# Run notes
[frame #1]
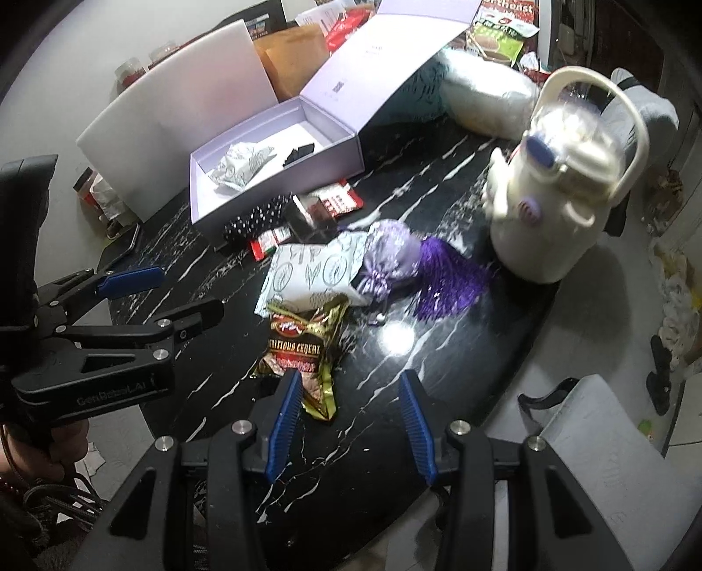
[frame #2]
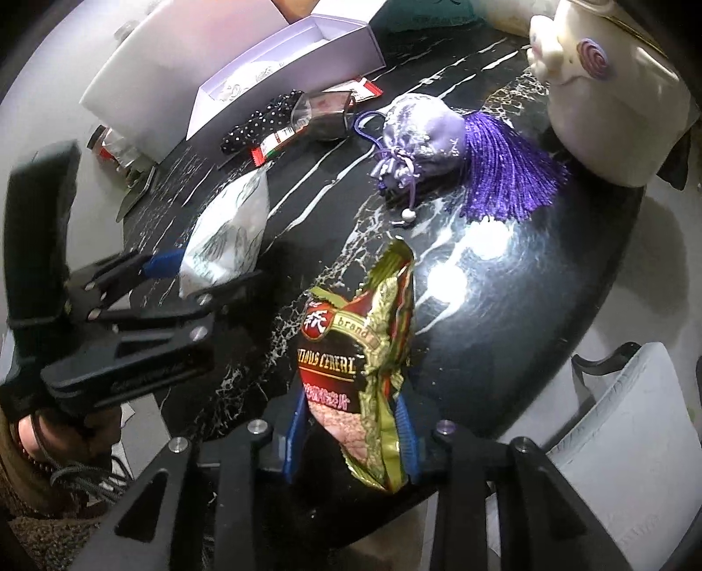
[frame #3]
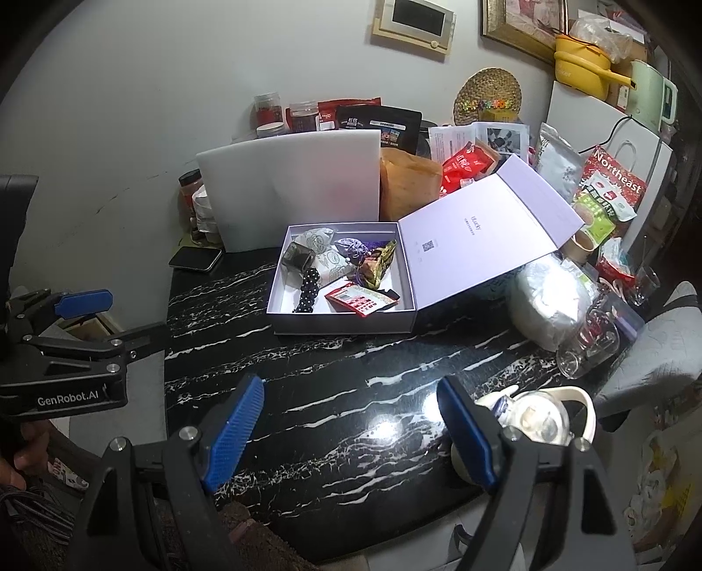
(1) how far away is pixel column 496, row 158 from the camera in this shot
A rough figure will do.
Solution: About 43 centimetres.
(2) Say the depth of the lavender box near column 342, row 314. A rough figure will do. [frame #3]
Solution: That's 39 centimetres.
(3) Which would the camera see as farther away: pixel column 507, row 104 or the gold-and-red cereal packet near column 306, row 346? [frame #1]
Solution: It would be pixel column 507, row 104.
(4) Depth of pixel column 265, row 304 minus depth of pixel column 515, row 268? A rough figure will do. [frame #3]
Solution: Looks like 17 centimetres.
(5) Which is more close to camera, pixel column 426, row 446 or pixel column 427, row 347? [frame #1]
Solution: Pixel column 426, row 446, it seems.
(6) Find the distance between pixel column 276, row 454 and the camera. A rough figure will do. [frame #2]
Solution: It's 7 centimetres away.
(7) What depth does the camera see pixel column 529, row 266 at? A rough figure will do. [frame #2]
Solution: Around 12 centimetres.
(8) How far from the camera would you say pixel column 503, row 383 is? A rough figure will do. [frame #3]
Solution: Somewhere near 36 centimetres.
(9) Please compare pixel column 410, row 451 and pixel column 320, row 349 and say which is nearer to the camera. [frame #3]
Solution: Pixel column 410, row 451 is in front.
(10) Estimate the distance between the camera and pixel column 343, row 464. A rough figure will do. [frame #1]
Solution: Roughly 19 centimetres from the viewpoint.
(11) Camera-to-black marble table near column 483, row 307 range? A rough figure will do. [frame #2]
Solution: Its depth is about 13 centimetres.
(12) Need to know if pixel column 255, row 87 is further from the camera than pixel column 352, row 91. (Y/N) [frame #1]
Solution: Y.
